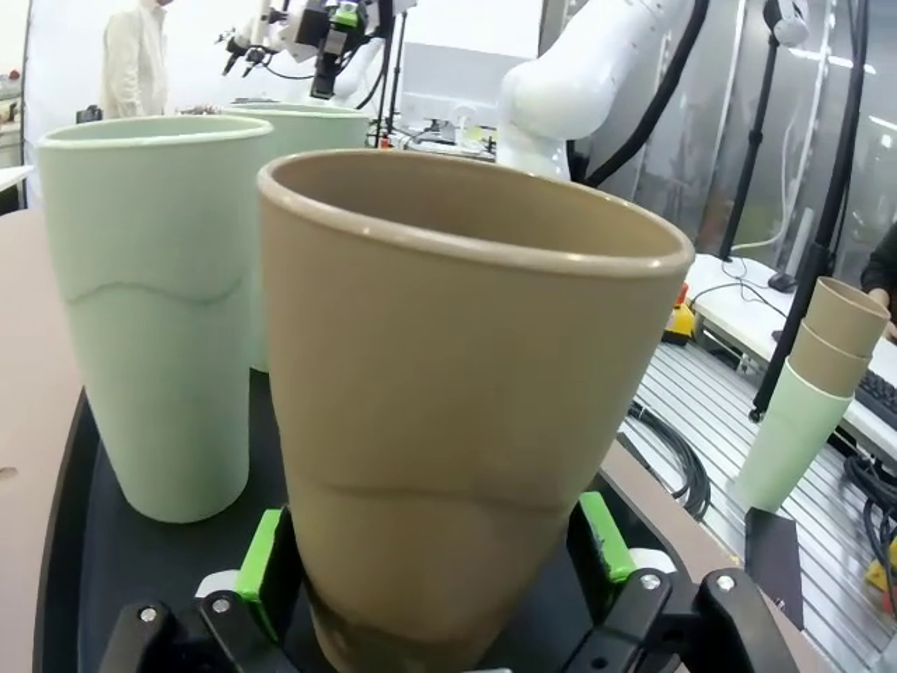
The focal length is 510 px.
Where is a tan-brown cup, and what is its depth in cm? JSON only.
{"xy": [468, 311], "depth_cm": 6.0}
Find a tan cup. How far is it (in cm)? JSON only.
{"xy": [823, 365], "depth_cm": 37.4}
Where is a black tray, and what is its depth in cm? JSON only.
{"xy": [110, 560], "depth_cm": 16.5}
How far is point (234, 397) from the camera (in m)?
0.185
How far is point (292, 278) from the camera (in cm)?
6.7
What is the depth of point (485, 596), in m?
0.098
